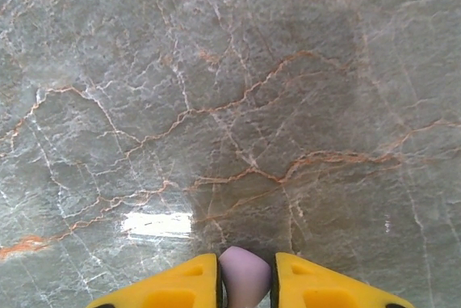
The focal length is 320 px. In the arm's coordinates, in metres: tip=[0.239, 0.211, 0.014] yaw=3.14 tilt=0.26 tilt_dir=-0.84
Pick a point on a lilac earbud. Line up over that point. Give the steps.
Lilac earbud: pixel (244, 277)
Going straight down, the gripper lands at: (249, 268)
Gap right in the picture ≈ 0.000 m
Gap up in the picture ≈ 0.002 m
Picture right, in the arm's axes = (cos(yaw), sin(yaw)) = (cos(3.14), sin(3.14)) = (-1.000, 0.002)
Picture up, in the arm's axes = (-sin(yaw), cos(yaw)) = (-0.002, -1.000)
Move = gap right · picture right + gap up · picture up = 0.000 · (-1.000, 0.002) + 0.002 · (-0.002, -1.000) = (0.000, -0.002) m
Target = tip + move = (0.239, 0.211) + (0.000, -0.002) = (0.239, 0.209) m
Length of the move = √(0.000² + (-0.002)²) = 0.002 m
Lined up already (within 0.02 m)? 0.002 < 0.02, so yes
